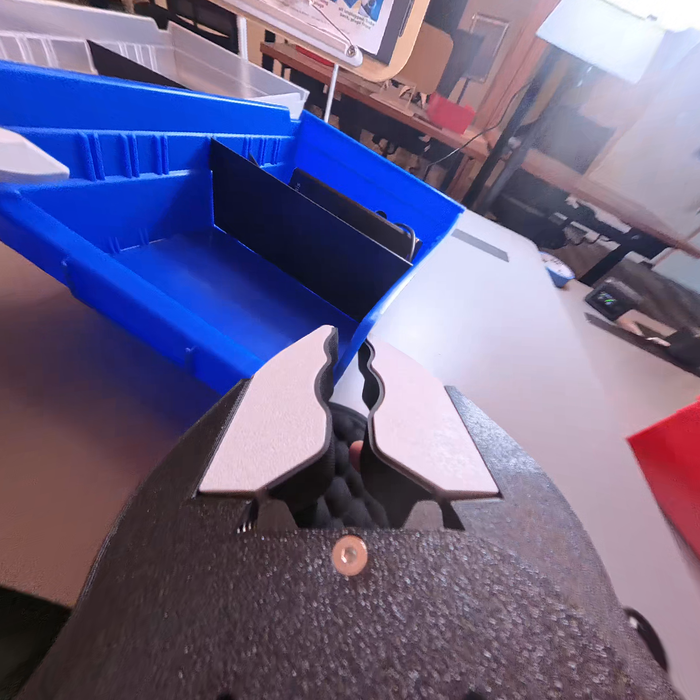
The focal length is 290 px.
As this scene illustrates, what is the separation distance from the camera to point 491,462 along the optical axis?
2.74 inches

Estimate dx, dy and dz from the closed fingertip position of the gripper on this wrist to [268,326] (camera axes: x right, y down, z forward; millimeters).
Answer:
(-62, -9, 81)

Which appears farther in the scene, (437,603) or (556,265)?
(556,265)

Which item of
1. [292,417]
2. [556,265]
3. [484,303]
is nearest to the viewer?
[292,417]

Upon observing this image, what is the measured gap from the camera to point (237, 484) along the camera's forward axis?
0.212 ft

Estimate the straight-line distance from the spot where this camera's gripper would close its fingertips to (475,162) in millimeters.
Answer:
2037

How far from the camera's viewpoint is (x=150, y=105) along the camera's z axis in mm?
188

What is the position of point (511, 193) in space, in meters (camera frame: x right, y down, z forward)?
(1.052, -1.019, 1.916)

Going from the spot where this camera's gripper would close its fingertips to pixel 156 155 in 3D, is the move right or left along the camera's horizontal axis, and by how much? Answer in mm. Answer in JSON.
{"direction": "left", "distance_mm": 134}

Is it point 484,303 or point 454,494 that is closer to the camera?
point 454,494

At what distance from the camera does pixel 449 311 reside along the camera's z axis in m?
0.37

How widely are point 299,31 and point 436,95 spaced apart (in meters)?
1.52

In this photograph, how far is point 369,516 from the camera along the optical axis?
0.543ft

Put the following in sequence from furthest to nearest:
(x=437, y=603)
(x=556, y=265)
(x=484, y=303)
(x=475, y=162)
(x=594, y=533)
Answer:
1. (x=475, y=162)
2. (x=556, y=265)
3. (x=484, y=303)
4. (x=594, y=533)
5. (x=437, y=603)

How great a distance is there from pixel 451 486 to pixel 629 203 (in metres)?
2.57

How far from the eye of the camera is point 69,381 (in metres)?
0.18

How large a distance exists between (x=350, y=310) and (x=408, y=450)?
0.20 metres

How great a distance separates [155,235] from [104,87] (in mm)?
91

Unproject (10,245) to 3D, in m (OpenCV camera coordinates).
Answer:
(-0.170, -0.053, 0.147)

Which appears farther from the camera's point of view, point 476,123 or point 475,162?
point 476,123

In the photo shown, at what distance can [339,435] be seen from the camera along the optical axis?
0.19 m

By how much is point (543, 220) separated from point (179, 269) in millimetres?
2324

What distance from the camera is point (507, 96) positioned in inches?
80.26

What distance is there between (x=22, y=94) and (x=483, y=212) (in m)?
0.80

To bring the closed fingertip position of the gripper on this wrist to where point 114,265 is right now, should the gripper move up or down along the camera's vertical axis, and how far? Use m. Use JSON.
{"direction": "up", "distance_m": 0.031}

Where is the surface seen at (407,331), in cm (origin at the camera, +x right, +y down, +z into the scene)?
(6.2, -2.0, 31.6)

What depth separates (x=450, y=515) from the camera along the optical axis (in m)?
0.06
